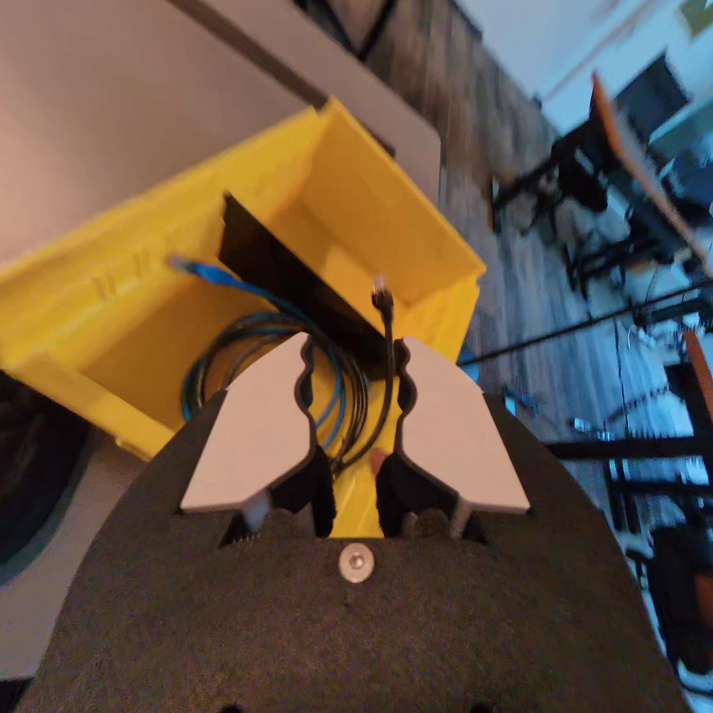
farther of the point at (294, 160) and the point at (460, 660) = point at (294, 160)
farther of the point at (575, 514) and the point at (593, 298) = point at (593, 298)
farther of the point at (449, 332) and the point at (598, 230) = point at (598, 230)
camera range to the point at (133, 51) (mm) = 287
